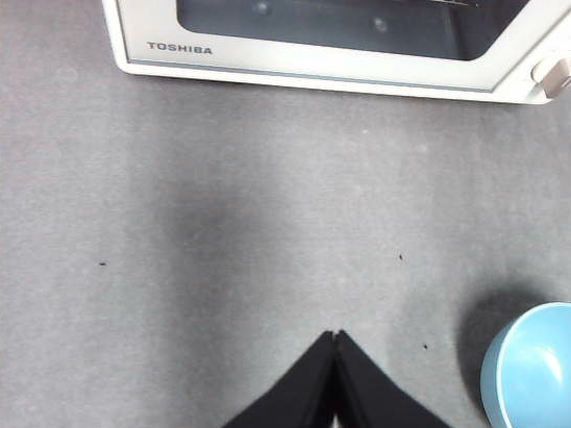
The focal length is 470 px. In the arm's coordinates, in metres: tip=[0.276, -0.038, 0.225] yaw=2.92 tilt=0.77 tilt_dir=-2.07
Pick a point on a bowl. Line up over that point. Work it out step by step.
Bowl: at (561, 374)
Going straight down, the gripper lands at: (254, 409)
Gap right in the picture ≈ 0.245 m
Gap up in the picture ≈ 0.029 m
Picture right, in the arm's axes = (cos(yaw), sin(yaw)) = (cos(2.92), sin(2.92)) = (-0.976, 0.220)
Picture up, in the arm's axes = (-sin(yaw), cos(yaw)) = (-0.220, -0.976)
Move = gap right × picture right + gap up × picture up = 0.245 × (-0.976, 0.220) + 0.029 × (-0.220, -0.976) = (-0.245, 0.026) m
New position = tip + move = (0.276, -0.038) + (-0.245, 0.026) = (0.031, -0.012) m
Distance to move = √((-0.245)² + 0.026²) = 0.246 m
Lined up before moving (within 0.02 m)? 0.246 ≥ 0.02, so no
